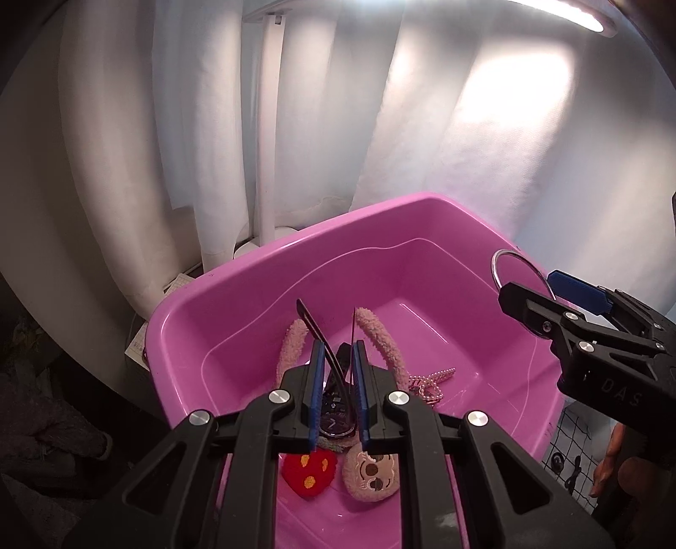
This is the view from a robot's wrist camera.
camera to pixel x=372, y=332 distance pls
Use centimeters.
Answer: Roughly 28.2 centimeters.
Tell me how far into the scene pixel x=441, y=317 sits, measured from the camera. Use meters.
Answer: Roughly 0.377 meters.
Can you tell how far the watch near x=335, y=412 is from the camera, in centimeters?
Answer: Around 24.0 centimeters.
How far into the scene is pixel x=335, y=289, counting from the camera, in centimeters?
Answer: 28.7 centimeters or so.
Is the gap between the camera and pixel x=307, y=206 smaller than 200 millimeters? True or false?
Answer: False
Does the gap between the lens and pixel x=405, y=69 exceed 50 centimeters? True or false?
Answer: False
